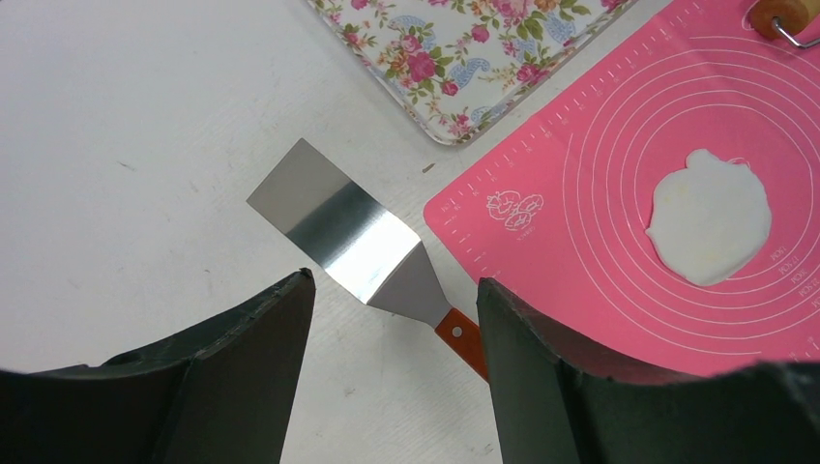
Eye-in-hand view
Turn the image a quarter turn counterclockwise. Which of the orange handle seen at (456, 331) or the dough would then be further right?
the orange handle
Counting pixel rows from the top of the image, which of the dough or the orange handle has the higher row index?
the orange handle
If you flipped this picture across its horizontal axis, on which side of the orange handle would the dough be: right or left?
right
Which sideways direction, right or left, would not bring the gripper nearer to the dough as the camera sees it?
left
